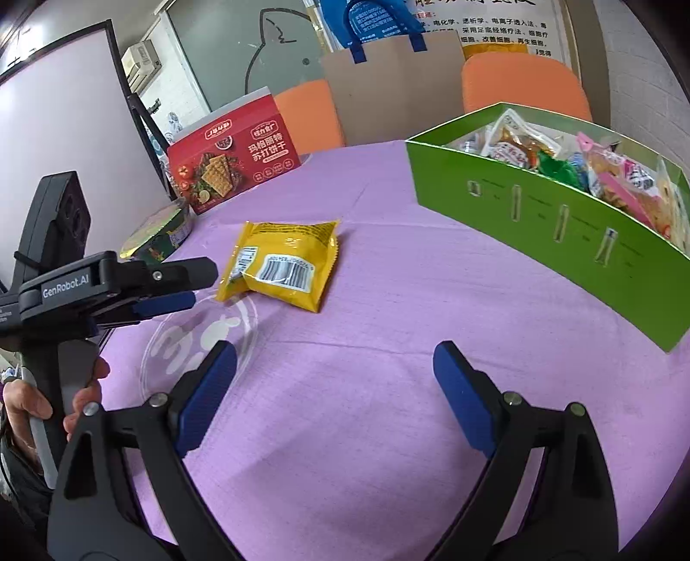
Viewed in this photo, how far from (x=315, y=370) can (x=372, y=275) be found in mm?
82

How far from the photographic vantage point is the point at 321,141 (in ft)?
2.63

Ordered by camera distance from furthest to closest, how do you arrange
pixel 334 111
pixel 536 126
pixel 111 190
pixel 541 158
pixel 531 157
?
1. pixel 334 111
2. pixel 111 190
3. pixel 536 126
4. pixel 531 157
5. pixel 541 158

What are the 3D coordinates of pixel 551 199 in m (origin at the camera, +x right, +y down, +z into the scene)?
(0.130, -0.043, 0.113)

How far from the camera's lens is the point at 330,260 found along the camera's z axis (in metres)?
0.21

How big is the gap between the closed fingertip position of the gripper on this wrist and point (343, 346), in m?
0.03

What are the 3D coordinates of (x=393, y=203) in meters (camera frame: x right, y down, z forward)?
(0.062, -0.069, 0.260)

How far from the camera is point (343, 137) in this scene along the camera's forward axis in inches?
30.06

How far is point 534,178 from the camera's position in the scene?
0.383 feet

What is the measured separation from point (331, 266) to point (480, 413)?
0.17 m

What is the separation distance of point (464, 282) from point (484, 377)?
0.10 meters

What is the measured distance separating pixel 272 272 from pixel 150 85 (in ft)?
6.67

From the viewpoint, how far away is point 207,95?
1.12m

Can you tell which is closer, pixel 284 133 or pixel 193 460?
pixel 193 460

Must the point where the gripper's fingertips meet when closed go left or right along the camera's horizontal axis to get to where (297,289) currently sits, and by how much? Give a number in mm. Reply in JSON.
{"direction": "left", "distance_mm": 26}

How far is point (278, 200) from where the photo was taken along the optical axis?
0.36 m

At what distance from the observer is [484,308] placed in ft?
0.47

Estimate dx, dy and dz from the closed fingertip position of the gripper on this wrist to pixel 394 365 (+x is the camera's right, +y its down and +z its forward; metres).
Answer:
(0.034, 0.016, 0.011)

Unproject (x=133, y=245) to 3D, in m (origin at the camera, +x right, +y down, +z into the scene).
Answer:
(-0.327, -0.042, 0.343)

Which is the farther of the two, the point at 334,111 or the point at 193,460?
the point at 334,111

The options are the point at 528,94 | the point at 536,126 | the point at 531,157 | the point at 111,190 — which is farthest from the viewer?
the point at 111,190

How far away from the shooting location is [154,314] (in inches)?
7.27

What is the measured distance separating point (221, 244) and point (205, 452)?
0.25m

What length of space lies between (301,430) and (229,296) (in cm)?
13.4

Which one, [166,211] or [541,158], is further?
[166,211]

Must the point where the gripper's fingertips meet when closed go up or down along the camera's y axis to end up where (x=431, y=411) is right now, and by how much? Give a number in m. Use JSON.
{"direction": "down", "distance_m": 0.034}

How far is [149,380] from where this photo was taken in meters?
0.19
